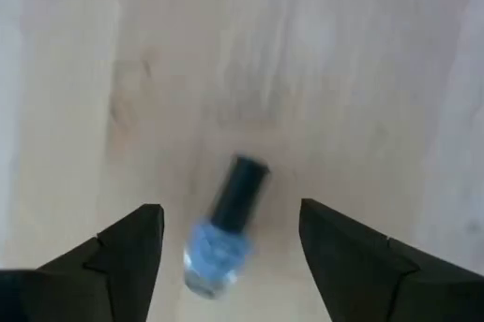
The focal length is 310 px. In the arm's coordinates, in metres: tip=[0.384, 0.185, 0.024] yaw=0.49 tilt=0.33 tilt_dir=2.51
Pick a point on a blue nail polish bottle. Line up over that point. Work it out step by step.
Blue nail polish bottle: at (217, 250)
Going straight down, the gripper lands at: (233, 198)
Offset right in the image ~ -0.007 m
Offset up in the image ~ -0.024 m
Image right, in the arm's axes = (cos(yaw), sin(yaw)) = (cos(0.49), sin(0.49)) = (0.882, 0.471)
Image up, in the arm's axes = (-sin(yaw), cos(yaw)) = (-0.471, 0.882)
Move = offset right * image right + offset up * image up = -0.007 * (0.882, 0.471) + (-0.024) * (-0.471, 0.882) = (0.005, -0.024) m
Goal = tip + move = (0.384, 0.185) + (0.005, -0.024) = (0.389, 0.161) m
Length of the move = sqrt(0.005**2 + (-0.024)**2) = 0.025 m
Lined up before moving (within 0.02 m)? 0.025 >= 0.02, so no
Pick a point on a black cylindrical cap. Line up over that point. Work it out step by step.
Black cylindrical cap: at (249, 171)
Going straight down, the gripper lands at: (233, 198)
Offset right in the image ~ 0.007 m
Offset up in the image ~ 0.011 m
Image right, in the arm's axes = (cos(yaw), sin(yaw)) = (cos(0.49), sin(0.49)) = (0.882, 0.471)
Image up, in the arm's axes = (-sin(yaw), cos(yaw)) = (-0.471, 0.882)
Move = offset right * image right + offset up * image up = 0.007 * (0.882, 0.471) + 0.011 * (-0.471, 0.882) = (0.001, 0.013) m
Goal = tip + move = (0.384, 0.185) + (0.001, 0.013) = (0.385, 0.198) m
Length of the move = sqrt(0.001**2 + 0.013**2) = 0.013 m
Lined up before moving (within 0.02 m)? 0.013 < 0.02, so yes
